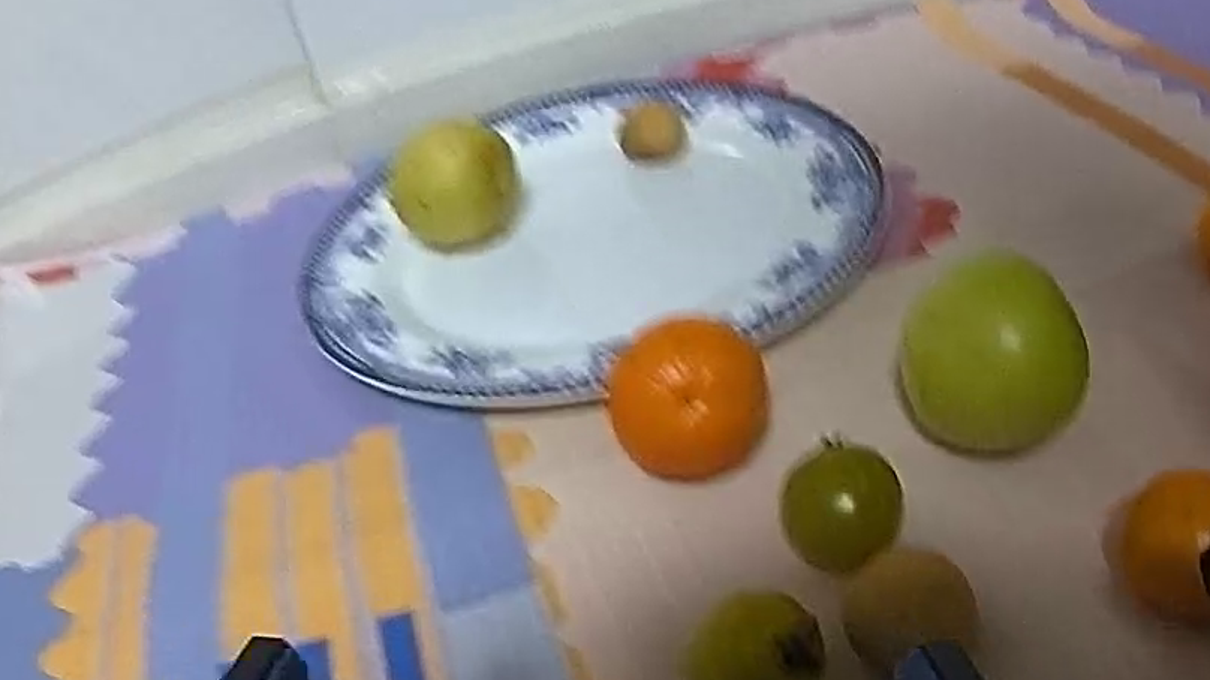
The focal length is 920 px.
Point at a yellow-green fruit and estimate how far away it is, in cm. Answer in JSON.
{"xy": [454, 183], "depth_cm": 32.3}
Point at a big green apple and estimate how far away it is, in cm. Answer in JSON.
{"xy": [993, 357], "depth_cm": 19.8}
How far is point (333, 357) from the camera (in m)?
0.29
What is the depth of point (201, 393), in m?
0.32
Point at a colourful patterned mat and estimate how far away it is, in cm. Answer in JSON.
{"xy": [370, 560], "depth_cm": 23.8}
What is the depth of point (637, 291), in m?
0.30
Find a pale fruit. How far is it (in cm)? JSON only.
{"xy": [909, 610], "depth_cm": 17.2}
